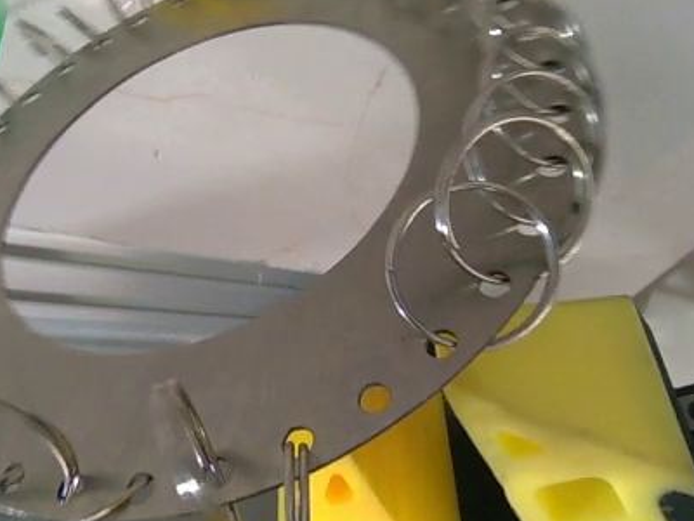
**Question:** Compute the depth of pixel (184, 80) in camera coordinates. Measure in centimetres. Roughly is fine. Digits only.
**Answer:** 26

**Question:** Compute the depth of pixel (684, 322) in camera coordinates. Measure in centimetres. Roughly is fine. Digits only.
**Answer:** 69

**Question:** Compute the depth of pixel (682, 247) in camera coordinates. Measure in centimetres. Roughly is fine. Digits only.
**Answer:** 60

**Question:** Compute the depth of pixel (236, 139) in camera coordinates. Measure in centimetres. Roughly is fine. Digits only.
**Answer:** 29

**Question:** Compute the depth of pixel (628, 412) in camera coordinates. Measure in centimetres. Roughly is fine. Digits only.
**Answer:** 10

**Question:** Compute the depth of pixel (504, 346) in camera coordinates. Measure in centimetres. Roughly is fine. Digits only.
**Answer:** 10

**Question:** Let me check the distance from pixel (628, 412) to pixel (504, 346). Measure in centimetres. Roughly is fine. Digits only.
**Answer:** 2

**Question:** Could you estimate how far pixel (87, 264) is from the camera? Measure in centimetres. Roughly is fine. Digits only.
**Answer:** 31

